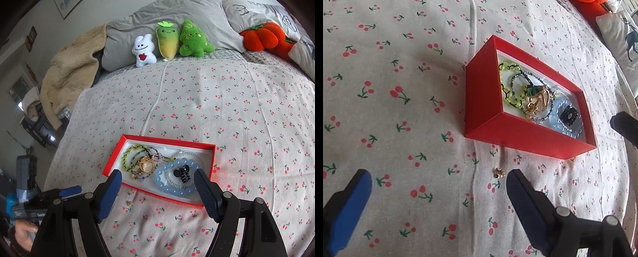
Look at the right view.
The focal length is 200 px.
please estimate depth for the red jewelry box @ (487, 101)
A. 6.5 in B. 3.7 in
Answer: A
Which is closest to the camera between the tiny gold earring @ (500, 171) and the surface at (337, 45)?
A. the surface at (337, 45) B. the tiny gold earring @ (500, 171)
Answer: A
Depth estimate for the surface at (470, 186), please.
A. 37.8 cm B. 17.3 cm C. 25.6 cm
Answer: B
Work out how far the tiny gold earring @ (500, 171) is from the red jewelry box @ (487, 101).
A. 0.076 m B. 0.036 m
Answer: A
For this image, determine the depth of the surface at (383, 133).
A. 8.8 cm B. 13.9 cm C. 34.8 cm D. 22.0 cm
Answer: B
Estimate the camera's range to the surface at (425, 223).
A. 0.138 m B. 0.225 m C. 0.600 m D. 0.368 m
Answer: A
